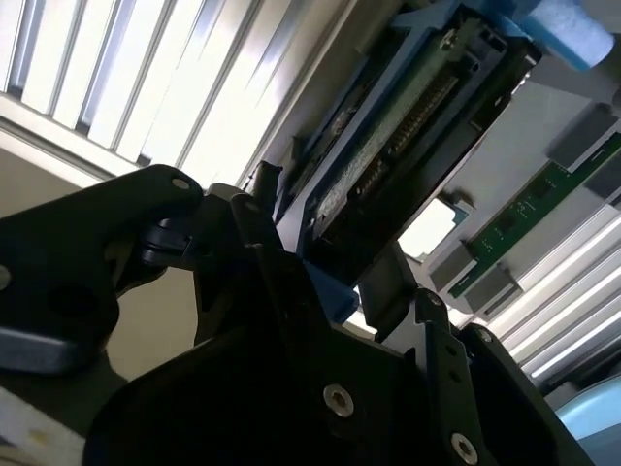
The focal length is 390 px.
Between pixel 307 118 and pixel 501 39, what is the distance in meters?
0.157

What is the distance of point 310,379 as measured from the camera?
0.067 metres

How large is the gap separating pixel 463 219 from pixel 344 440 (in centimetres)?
21.6

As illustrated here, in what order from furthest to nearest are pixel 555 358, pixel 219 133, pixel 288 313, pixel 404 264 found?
pixel 555 358 → pixel 219 133 → pixel 404 264 → pixel 288 313

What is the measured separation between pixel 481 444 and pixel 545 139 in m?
0.214

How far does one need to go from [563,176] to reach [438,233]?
3.10 inches

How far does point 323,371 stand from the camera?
7.0 centimetres

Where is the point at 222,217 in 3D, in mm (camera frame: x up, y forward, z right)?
(4, 110, -25)

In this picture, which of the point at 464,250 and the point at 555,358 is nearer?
the point at 464,250

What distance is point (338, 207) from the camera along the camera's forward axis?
0.330ft

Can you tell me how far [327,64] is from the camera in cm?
21.2

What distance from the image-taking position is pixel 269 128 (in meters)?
0.237

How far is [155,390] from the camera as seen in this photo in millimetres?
62

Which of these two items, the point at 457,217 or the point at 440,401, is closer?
the point at 440,401

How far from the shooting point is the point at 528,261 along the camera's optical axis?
28.0cm

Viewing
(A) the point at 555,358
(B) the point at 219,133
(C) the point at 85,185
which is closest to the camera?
(B) the point at 219,133

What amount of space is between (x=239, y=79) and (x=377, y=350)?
18.6cm

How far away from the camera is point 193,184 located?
10.7 cm

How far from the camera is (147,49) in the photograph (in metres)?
0.217

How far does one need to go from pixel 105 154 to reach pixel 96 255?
20.7 centimetres

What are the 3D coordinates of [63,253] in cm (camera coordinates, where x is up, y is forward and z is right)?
(-0.4, 7.0, -4.5)

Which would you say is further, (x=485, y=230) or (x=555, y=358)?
(x=555, y=358)

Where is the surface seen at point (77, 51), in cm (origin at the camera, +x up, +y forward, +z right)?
(10.3, 21.9, -13.3)
